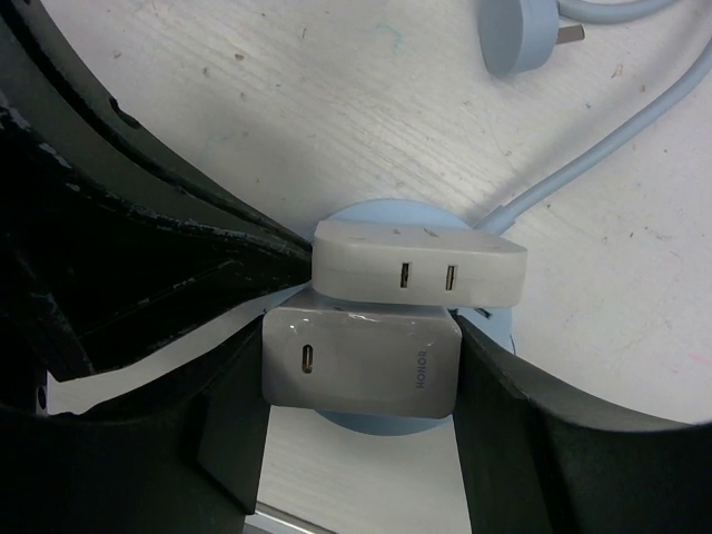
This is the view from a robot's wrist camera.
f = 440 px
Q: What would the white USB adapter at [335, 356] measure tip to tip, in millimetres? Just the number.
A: 54
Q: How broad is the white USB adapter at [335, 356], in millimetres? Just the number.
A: 30
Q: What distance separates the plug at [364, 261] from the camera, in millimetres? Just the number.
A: 117
